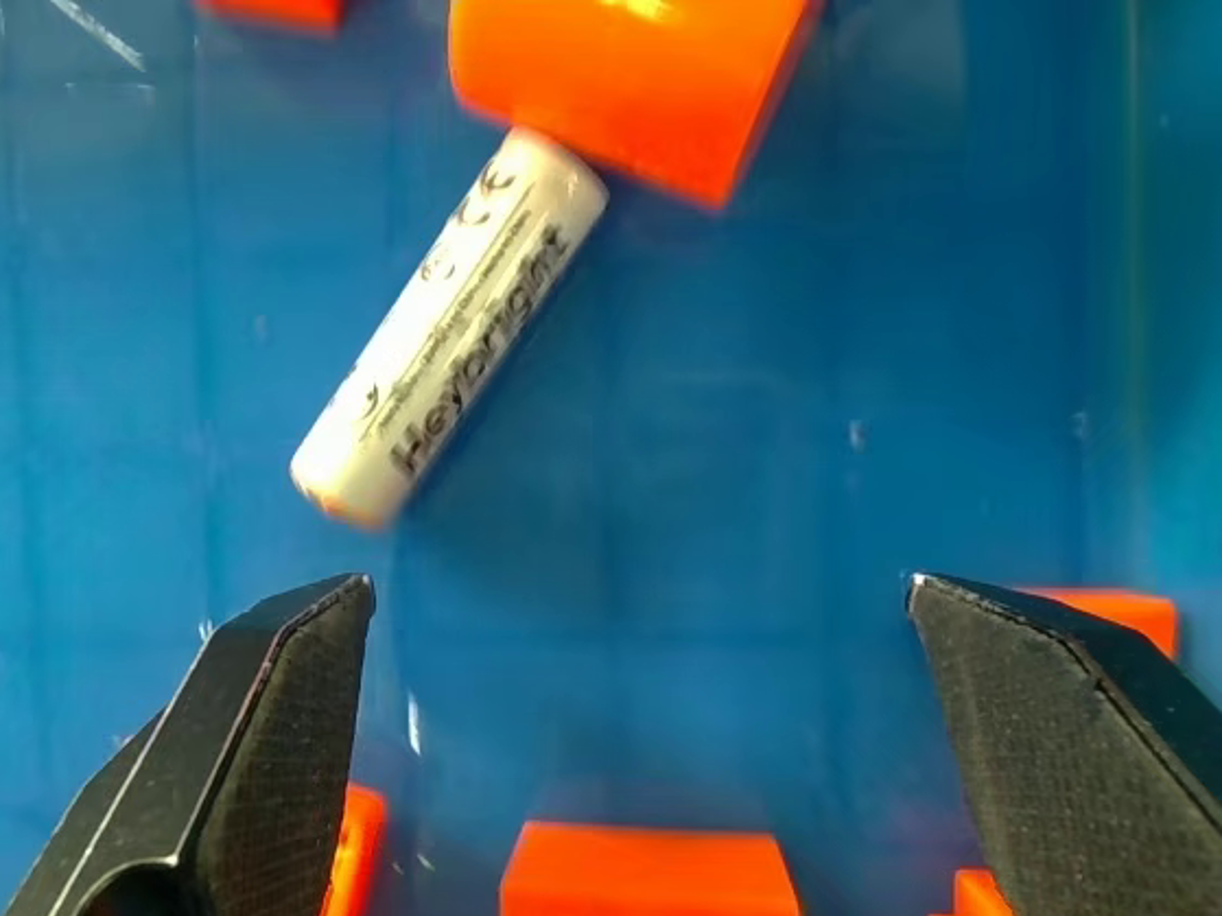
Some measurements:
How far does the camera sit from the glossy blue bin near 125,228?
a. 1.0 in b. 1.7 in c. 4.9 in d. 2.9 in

c

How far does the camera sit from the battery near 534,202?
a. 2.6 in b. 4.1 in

b

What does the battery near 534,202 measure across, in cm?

1.5 cm

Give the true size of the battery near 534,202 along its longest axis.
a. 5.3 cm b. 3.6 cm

a

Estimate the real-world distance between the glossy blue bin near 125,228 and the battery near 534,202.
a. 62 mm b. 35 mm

a

